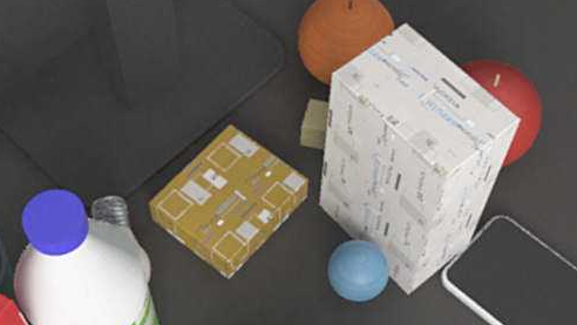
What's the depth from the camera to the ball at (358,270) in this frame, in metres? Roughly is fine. 0.61m
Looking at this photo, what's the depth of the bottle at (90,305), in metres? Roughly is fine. 0.46m
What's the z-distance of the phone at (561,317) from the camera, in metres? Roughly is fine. 0.63m
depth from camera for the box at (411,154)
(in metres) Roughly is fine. 0.53m
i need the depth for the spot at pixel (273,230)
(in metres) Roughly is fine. 0.67m
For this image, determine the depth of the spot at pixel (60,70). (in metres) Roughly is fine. 0.74m
